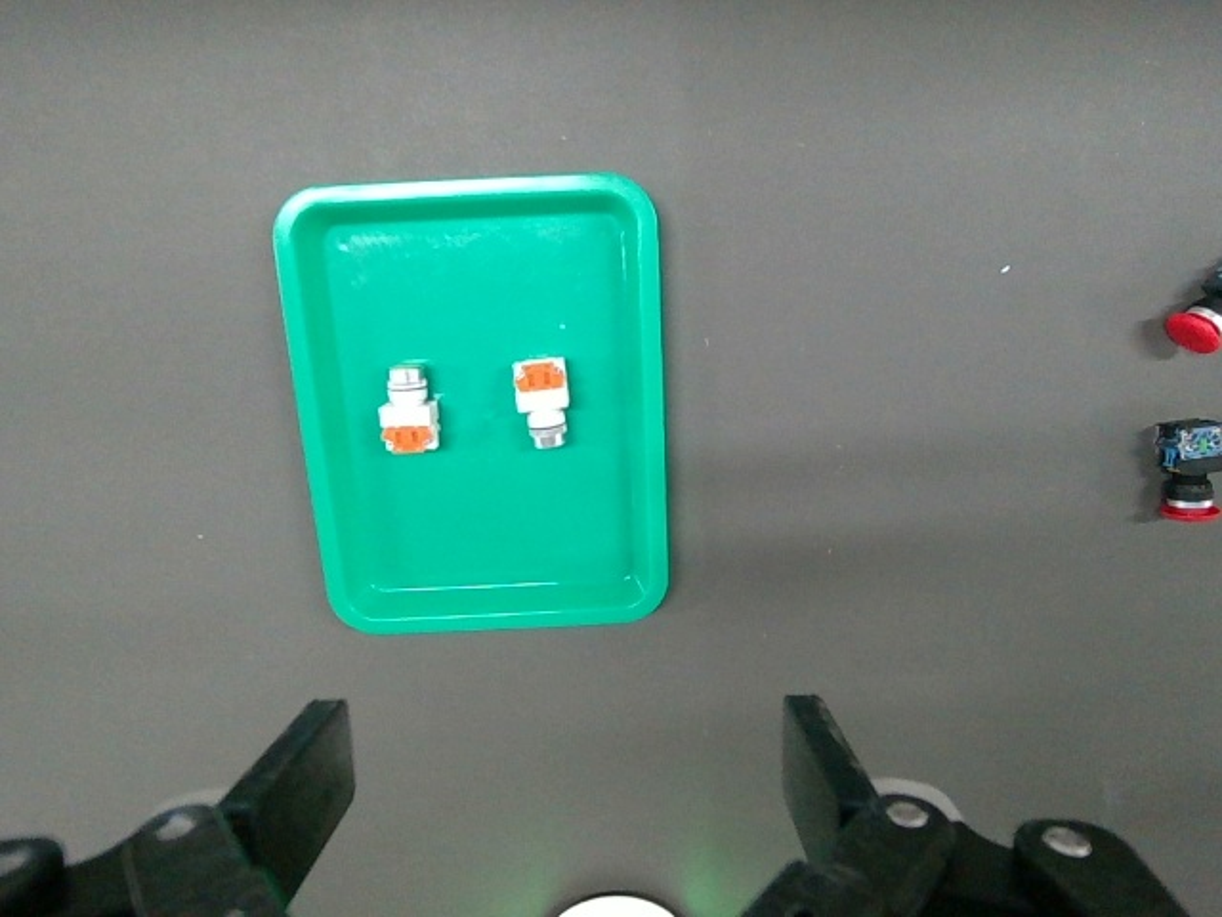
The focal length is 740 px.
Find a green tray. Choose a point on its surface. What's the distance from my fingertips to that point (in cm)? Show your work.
Where the fingertips would meet: pixel (570, 746), depth: about 16.4 cm
Green tray: pixel (461, 277), depth: about 53.7 cm
Ahead = object depth - fingertip depth = 53.7 - 16.4 = 37.3 cm
Right of the fingertips: about -10.3 cm
Down from the fingertips: about -19.9 cm
Total distance = sqrt(ahead^2 + right^2 + down^2) = sqrt(37.3^2 + (-10.3)^2 + (-19.9)^2) = 43.5 cm
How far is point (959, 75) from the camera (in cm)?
51.0
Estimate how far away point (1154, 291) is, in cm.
55.0
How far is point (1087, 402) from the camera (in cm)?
57.0
